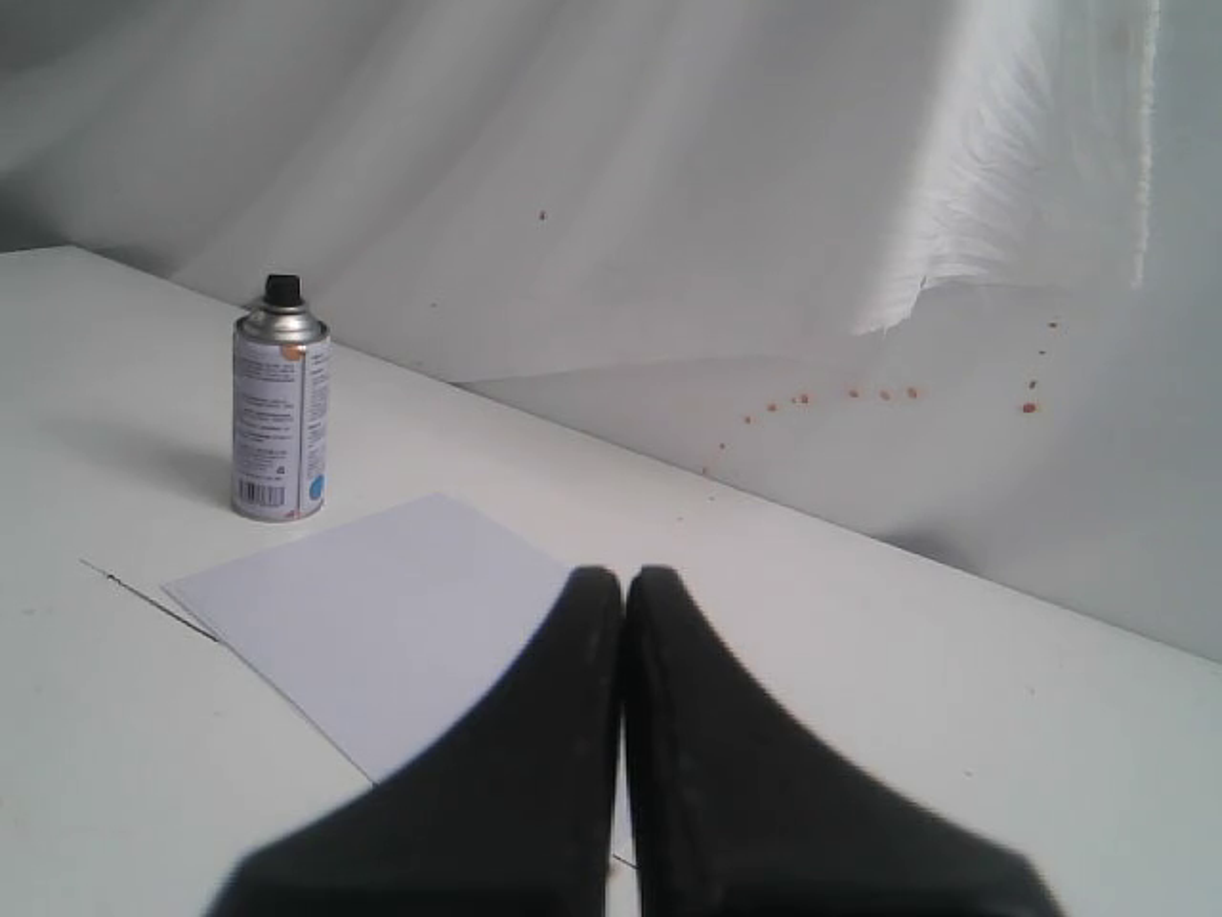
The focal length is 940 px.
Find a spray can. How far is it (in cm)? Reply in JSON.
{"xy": [279, 419], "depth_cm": 59.9}
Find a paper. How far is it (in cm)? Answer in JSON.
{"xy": [384, 619], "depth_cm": 55.2}
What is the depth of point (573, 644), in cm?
9.3
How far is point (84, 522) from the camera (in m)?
0.596
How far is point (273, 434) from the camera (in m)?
0.603
